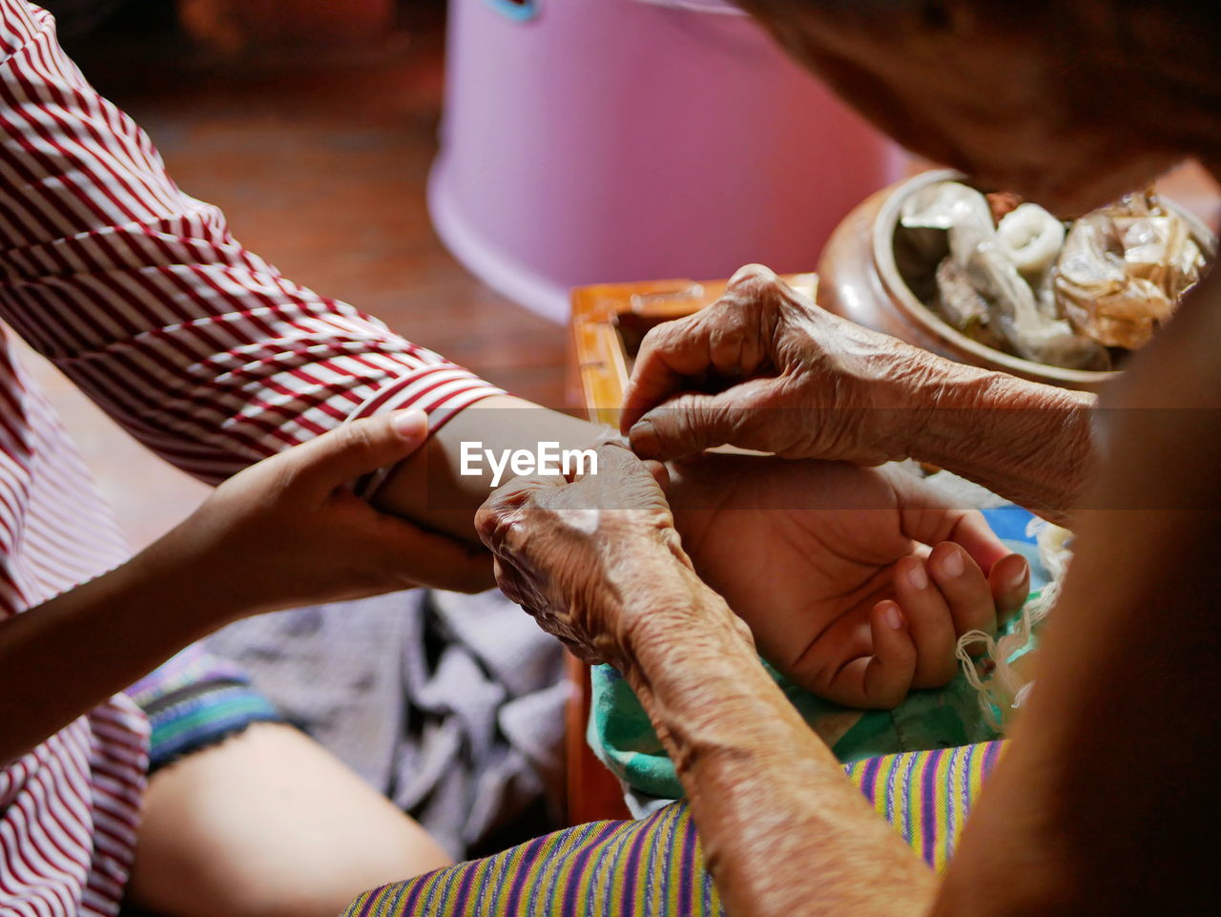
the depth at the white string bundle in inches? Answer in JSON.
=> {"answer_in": 34.8}
